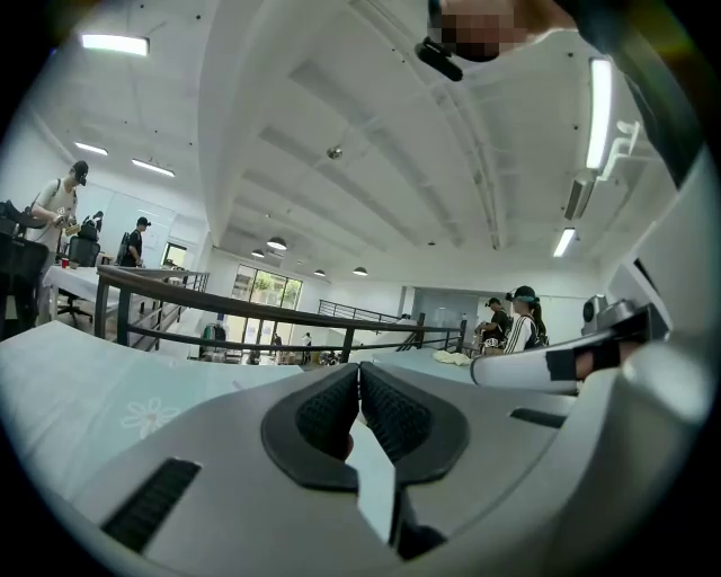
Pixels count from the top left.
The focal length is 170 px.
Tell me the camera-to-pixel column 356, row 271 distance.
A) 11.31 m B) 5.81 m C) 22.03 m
B) 5.81 m
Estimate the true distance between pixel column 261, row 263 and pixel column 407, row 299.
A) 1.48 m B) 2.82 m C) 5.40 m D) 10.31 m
C) 5.40 m
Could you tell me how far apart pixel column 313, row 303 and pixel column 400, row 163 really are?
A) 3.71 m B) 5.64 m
B) 5.64 m
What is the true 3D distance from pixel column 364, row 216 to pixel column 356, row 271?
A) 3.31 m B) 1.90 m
B) 1.90 m
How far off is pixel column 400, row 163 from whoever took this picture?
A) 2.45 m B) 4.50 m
A) 2.45 m
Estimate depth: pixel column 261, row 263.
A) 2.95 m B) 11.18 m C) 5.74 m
C) 5.74 m
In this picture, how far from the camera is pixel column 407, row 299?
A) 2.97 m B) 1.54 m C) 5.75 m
C) 5.75 m
